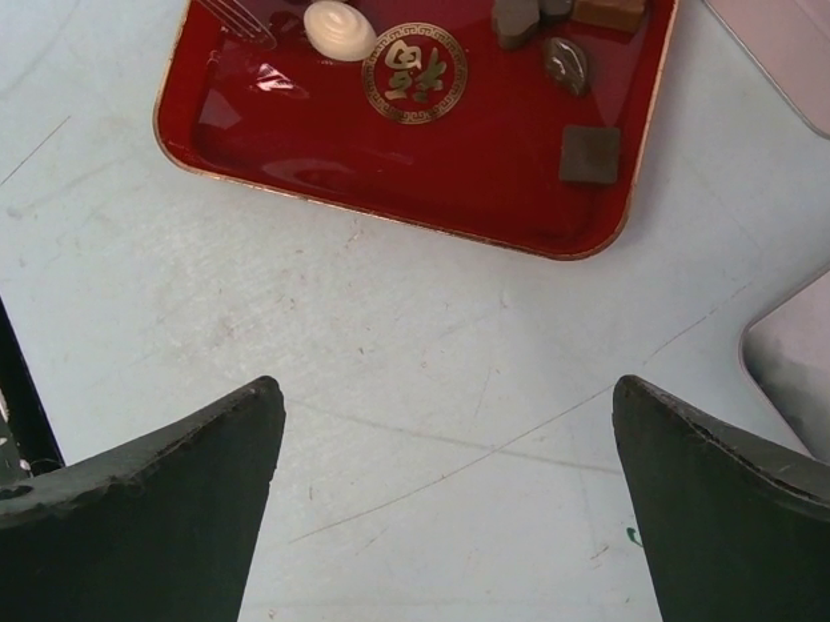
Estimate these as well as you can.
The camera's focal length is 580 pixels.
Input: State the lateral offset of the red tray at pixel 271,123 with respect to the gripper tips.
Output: Left 93 mm
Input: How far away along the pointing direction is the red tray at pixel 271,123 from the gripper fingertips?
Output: ~192 mm
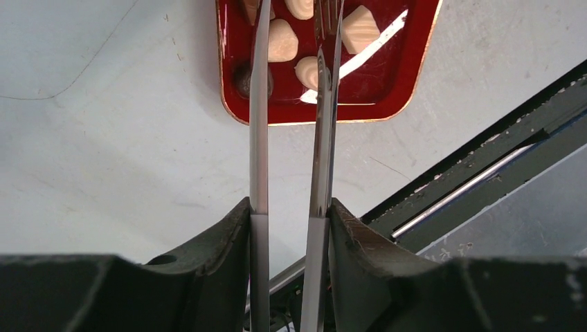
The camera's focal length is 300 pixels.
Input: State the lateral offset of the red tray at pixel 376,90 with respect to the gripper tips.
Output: Right 78 mm
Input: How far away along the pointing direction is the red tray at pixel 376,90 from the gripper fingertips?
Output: ~149 mm
